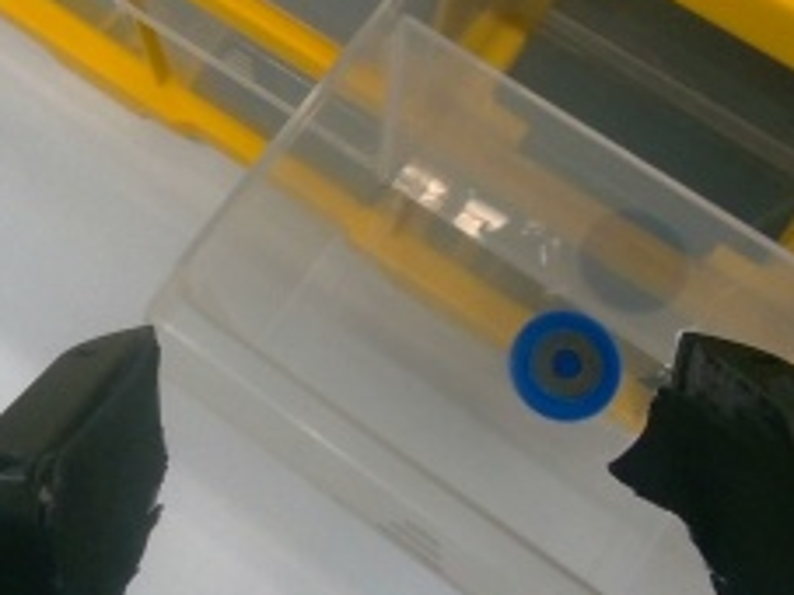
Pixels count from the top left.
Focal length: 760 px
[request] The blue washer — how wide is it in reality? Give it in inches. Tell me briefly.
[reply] It measures about 1.1in.
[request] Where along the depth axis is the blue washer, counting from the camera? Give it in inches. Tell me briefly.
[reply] Looks like 7.7in.
